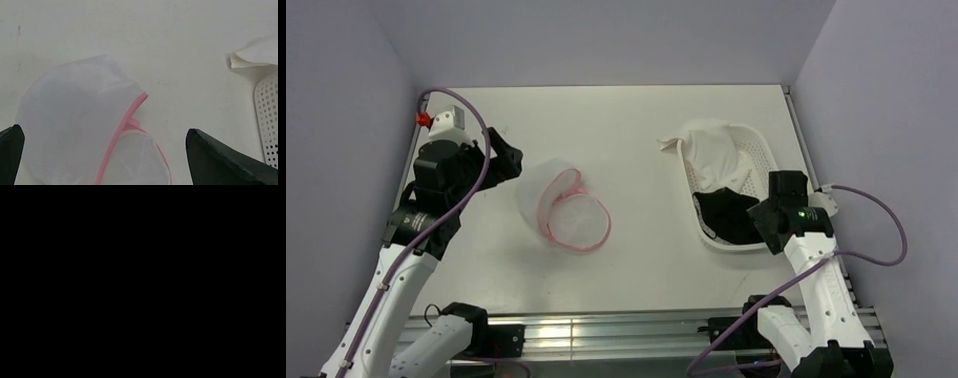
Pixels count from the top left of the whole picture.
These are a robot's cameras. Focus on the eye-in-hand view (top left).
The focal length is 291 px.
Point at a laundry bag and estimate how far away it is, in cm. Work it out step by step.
Position in the image: (65, 112)
Edge pixels: (32, 174), (152, 138)
Span in the image = √((152 - 32)² + (174 - 138)²) = 125 px
Physical span ≈ 18.9 cm
Distance from the camera = focal length · physical span / span in the image = 291 · 18.9 / 125 = 44.0 cm
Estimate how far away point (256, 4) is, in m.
0.663
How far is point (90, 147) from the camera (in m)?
0.409
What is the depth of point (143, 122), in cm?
46.6
